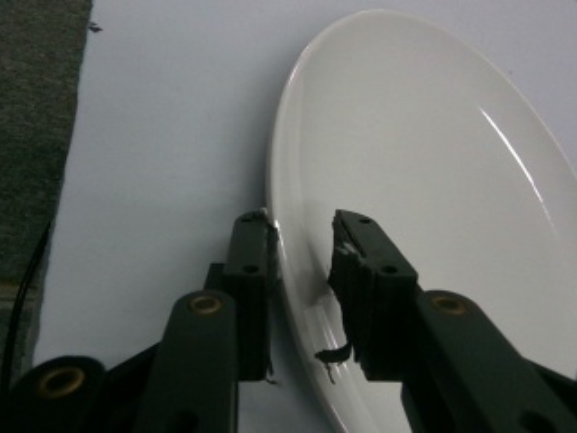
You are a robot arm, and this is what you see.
1. How far into the scene is the white plate located at <449, 172>, counting from the camera?
18.0 cm
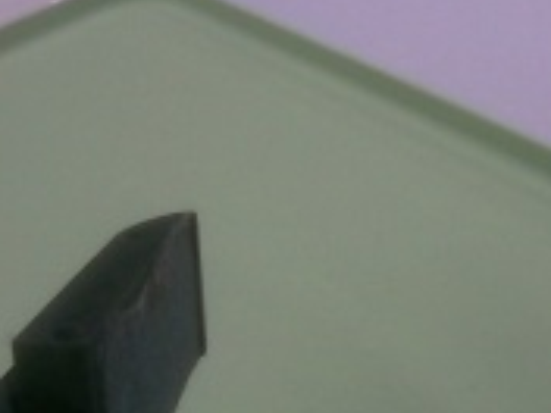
2. How far into the scene is the bare tray located at <324, 223>, counting from the camera?
26.0 cm
